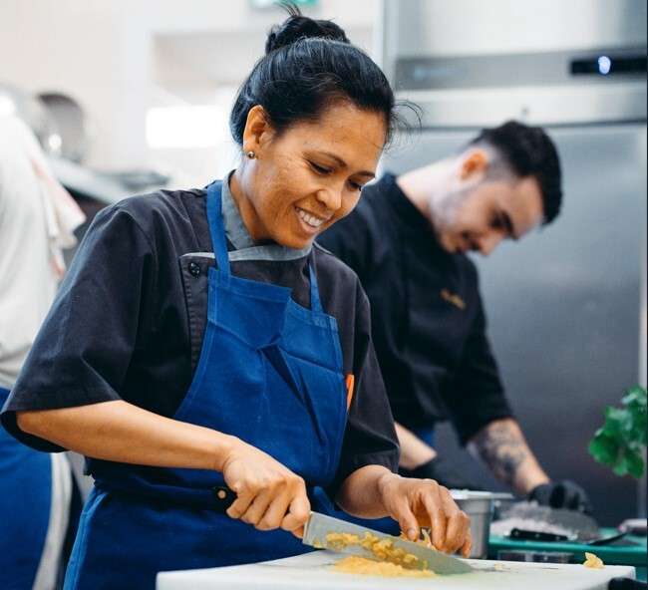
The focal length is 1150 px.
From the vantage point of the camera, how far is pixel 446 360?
282cm

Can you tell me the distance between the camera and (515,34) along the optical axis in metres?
3.37

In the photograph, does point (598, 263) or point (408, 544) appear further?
point (598, 263)

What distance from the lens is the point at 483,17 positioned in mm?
3387

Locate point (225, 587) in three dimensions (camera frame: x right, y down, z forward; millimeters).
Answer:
(-96, 287, 1132)

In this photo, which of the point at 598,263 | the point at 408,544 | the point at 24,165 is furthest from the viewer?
the point at 598,263

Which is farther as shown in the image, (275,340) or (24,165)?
(24,165)

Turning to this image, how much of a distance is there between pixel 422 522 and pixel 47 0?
477 centimetres

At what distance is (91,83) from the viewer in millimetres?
5617

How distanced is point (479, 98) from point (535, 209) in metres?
0.71

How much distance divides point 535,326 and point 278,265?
1952 millimetres

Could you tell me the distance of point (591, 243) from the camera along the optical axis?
3.32 m

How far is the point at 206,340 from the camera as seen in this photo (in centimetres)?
140

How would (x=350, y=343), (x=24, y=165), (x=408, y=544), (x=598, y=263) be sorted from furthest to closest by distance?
(x=598, y=263) > (x=24, y=165) > (x=350, y=343) > (x=408, y=544)

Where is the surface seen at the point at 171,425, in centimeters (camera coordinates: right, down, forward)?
(-17, 14, 128)

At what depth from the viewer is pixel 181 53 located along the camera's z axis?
5.89m

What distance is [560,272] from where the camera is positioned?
3.35 meters

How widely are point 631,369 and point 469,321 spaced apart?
2.08ft

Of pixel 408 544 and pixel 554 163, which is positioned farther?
pixel 554 163

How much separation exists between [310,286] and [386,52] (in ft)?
6.60

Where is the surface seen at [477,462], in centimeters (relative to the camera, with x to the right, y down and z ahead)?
(44, 48, 332)

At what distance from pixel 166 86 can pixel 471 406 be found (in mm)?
3367

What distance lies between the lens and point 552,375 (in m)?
3.33
